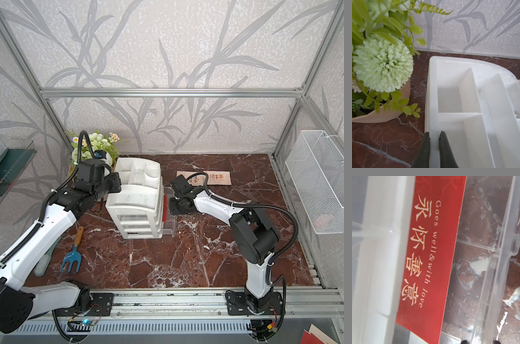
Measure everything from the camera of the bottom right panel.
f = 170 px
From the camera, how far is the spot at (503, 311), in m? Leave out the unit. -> 0.140
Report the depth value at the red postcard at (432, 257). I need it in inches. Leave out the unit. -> 5.9
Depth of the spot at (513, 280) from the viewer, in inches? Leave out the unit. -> 5.3
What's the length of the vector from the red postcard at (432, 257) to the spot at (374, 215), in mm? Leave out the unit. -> 61
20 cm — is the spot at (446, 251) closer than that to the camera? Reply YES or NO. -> YES
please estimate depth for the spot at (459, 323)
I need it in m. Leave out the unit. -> 0.164
